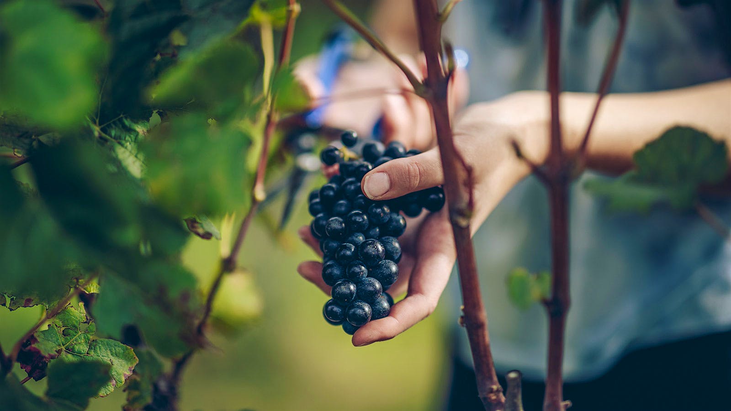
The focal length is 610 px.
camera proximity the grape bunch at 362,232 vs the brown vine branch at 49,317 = The brown vine branch
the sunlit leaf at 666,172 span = 113 millimetres
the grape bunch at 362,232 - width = 93 millimetres
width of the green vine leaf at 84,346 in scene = 60 millimetres
